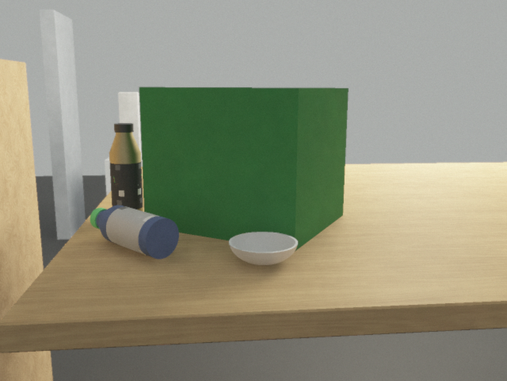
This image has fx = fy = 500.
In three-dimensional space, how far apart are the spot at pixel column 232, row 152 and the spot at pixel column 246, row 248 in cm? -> 12.9 cm.
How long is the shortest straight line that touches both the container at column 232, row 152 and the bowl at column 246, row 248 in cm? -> 0.6 cm.
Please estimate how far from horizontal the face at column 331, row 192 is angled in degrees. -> 90°.
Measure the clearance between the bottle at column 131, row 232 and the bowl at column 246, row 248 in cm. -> 6.7 cm.
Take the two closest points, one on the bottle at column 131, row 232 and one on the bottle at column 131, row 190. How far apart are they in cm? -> 7.4 cm.
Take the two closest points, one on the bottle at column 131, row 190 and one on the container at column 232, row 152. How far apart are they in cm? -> 4.3 cm.
